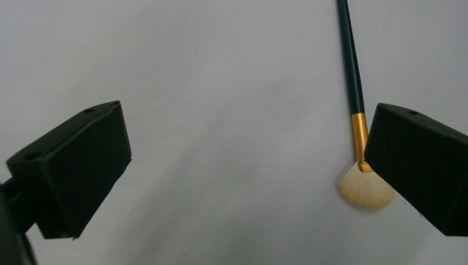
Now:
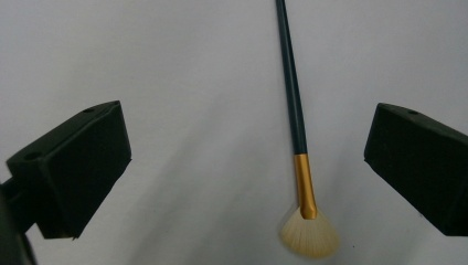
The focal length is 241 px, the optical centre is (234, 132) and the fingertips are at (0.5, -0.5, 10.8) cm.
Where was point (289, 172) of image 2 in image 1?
[347, 131]
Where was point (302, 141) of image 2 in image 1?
[360, 102]
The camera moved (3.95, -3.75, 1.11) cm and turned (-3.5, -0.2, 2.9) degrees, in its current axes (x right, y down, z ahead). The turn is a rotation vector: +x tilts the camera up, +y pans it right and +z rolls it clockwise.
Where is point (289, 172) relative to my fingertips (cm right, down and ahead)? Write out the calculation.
Match in image 1: (347, 131)
Lens distortion: small
Corrected for the turn = (347, 131) rotated by (3.5, 0.2, -2.9) degrees = (348, 110)
Disparity in y = 110 - 172 = -62 px
Pixels from centre = 110 - 132 = -22 px
Depth = (focal length * move down - pixels from centre * move ahead) / disparity = (241 * (-3.75) - (-22) * 1.11) / (-62) = (-903.75 - (-24.42)) / (-62) = -879.33 / (-62) = 14.2 cm
Right of the camera = (x - centre x) * depth / focal length = (289 - 234) * 14.2 / 241 = 3.2 cm
Down from the camera = (y - centre y) * depth / focal length = (172 - 132) * 14.2 / 241 = 2.4 cm
Offset = (right, down, depth) - fingertips = (3.2, 2.4, 14.2) - (0.5, -0.5, 10.8) = (2.7, 2.9, 3.4) cm
Between the fingers? no
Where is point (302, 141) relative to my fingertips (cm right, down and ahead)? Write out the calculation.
Match in image 1: (360, 102)
Lens distortion: small
Corrected for the turn = (360, 102) rotated by (3.5, 0.2, -2.9) degrees = (360, 80)
Disparity in y = 80 - 141 = -61 px
Pixels from centre = 80 - 132 = -52 px
Depth = (focal length * move down - pixels from centre * move ahead) / disparity = (241 * (-3.75) - (-52) * 1.11) / (-61) = (-903.75 - (-57.72)) / (-61) = -846.03 / (-61) = 13.9 cm
Right of the camera = (x - centre x) * depth / focal length = (302 - 234) * 13.9 / 241 = 3.9 cm
Down from the camera = (y - centre y) * depth / focal length = (141 - 132) * 13.9 / 241 = 0.5 cm
Offset = (right, down, depth) - fingertips = (3.9, 0.5, 13.9) - (0.5, -0.5, 10.8) = (3.4, 1.0, 3.1) cm
Between the fingers? no
